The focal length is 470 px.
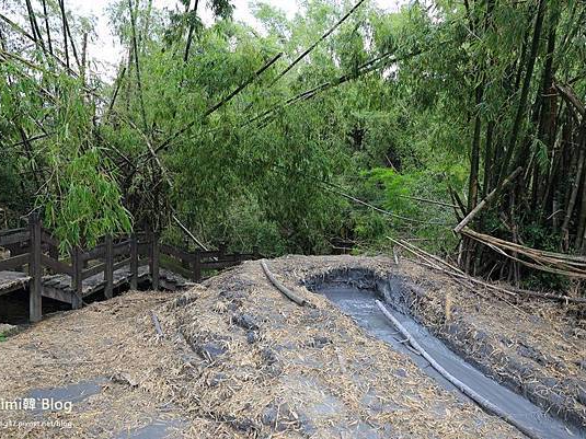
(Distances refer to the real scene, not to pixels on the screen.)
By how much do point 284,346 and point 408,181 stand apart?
6400 millimetres

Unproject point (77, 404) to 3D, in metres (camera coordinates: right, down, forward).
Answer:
(-1.29, 1.11, 2.83)

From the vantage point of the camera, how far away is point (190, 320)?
12.8 feet

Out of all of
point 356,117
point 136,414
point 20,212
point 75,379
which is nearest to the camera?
point 136,414

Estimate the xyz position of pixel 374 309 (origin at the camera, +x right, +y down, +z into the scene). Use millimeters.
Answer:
(810, 897, 4670)

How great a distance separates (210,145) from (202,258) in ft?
7.78

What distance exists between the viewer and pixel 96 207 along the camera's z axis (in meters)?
2.86

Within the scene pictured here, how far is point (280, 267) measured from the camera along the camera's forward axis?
5.38 m

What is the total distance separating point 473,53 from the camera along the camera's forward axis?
14.5ft

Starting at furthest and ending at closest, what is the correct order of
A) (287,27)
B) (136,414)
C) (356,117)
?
(287,27)
(356,117)
(136,414)

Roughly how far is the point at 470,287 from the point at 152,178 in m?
4.48

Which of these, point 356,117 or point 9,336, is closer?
point 9,336

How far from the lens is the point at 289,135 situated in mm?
6318

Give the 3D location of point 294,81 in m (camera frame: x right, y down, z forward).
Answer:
(0.02, -1.92, 6.54)

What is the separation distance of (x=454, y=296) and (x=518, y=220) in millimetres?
1077

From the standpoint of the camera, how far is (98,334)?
428cm

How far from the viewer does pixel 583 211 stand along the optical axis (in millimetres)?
4084

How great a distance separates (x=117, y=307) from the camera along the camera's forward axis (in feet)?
17.5

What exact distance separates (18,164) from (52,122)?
145 inches

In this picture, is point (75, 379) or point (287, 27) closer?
point (75, 379)

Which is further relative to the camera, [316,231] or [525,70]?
[316,231]

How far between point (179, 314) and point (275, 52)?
3289 millimetres

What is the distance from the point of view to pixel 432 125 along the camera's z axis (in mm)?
7139
